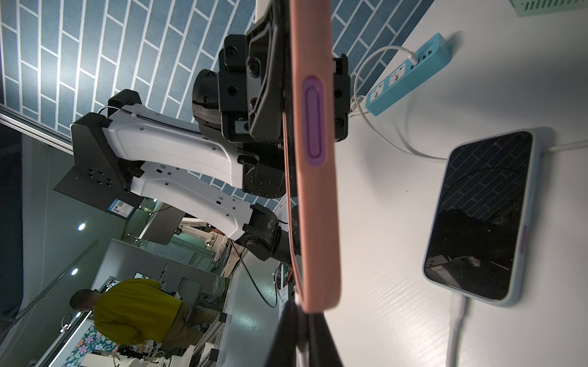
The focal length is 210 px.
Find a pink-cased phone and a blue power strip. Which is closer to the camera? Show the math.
Pink-cased phone: pixel (319, 296), depth ≈ 5.7 cm
Blue power strip: pixel (433, 55), depth ≈ 32.5 cm
Compare the depths: 5.7 < 32.5
Answer: pink-cased phone
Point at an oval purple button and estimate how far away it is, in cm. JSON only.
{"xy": [313, 107], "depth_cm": 5.4}
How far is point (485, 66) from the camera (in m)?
0.271
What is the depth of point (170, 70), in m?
0.541
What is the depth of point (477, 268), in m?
0.177
